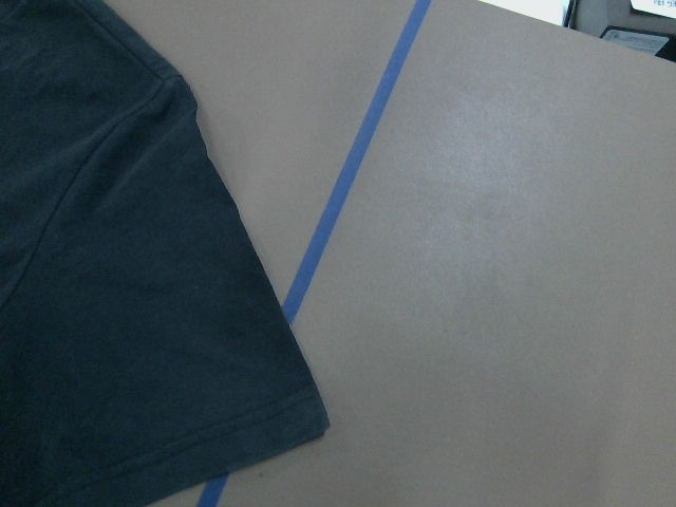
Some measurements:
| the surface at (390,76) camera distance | 33 centimeters |
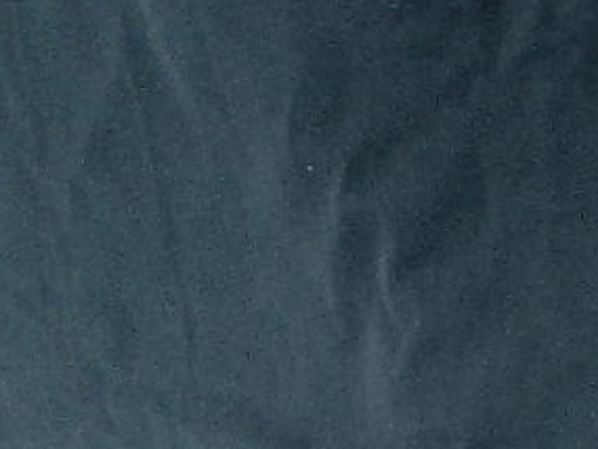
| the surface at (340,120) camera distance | 22 centimeters |
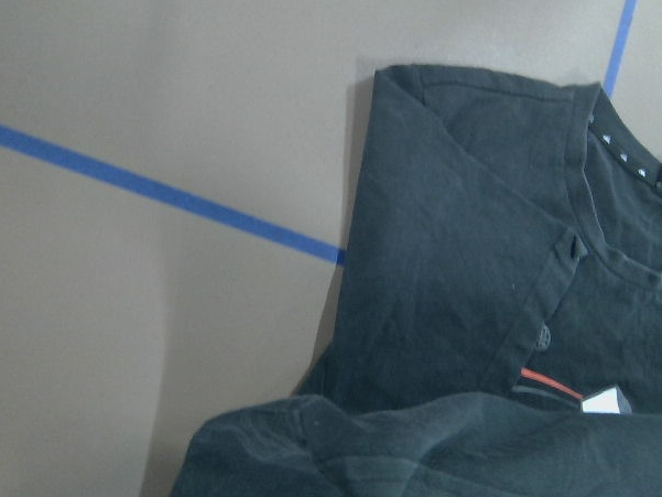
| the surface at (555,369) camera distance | 36 centimeters |
